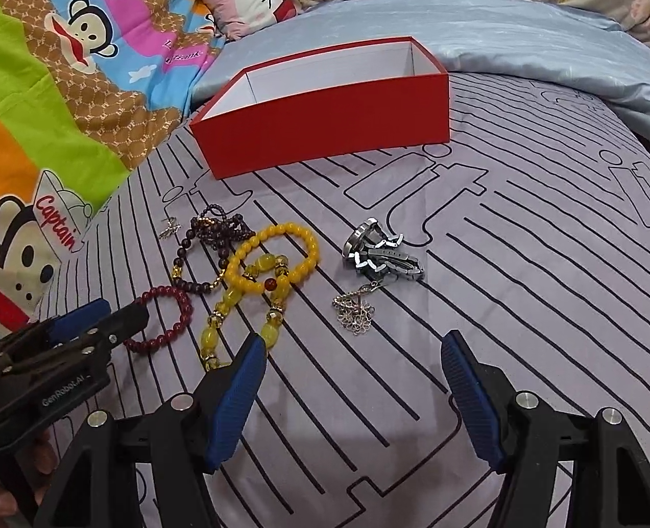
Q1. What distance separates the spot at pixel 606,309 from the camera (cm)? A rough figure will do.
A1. 12

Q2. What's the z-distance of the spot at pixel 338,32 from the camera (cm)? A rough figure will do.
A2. 52

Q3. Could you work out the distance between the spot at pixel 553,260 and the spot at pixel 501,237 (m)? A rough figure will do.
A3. 0.04

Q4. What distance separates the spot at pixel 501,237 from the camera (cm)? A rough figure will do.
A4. 18

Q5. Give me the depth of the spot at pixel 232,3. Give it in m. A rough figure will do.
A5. 0.71

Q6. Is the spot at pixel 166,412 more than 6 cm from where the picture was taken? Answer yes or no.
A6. Yes.

